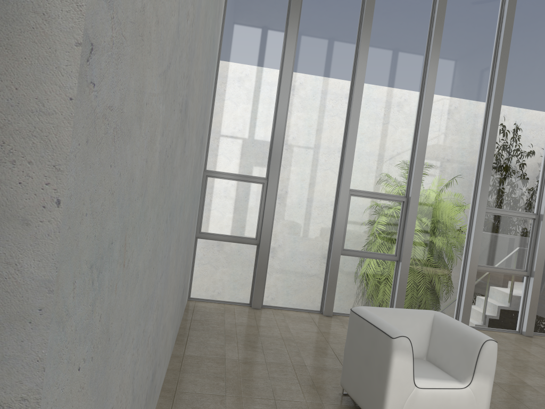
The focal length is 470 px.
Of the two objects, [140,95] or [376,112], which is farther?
[376,112]

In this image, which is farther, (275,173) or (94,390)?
(275,173)

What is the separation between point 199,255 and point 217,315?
0.86 metres

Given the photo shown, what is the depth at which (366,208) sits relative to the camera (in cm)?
606

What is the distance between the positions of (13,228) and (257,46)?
5.43 meters

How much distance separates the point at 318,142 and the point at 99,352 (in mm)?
5018

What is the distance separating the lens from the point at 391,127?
6.04 metres

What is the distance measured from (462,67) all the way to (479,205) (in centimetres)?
180

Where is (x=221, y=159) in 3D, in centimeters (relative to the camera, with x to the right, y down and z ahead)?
(-63, -56, 583)

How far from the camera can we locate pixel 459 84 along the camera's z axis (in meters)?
6.10

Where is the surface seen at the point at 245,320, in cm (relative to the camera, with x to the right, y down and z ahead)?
(-30, 130, 531)

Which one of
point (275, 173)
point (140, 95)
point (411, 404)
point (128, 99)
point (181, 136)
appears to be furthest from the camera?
point (275, 173)

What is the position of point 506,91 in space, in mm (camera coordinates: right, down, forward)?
(3060, -1479, 6173)

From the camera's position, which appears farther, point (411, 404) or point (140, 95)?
point (411, 404)

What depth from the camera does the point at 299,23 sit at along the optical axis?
19.2ft

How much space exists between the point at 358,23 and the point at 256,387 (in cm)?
450

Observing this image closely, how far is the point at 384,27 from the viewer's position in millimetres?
5962

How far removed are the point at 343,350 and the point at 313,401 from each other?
4.28 feet

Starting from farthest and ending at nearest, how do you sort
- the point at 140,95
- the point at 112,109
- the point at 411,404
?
the point at 411,404 > the point at 140,95 > the point at 112,109

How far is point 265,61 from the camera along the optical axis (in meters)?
5.83

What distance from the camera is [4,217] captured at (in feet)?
2.47

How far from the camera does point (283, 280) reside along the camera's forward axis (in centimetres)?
599

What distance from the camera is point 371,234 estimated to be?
608 cm
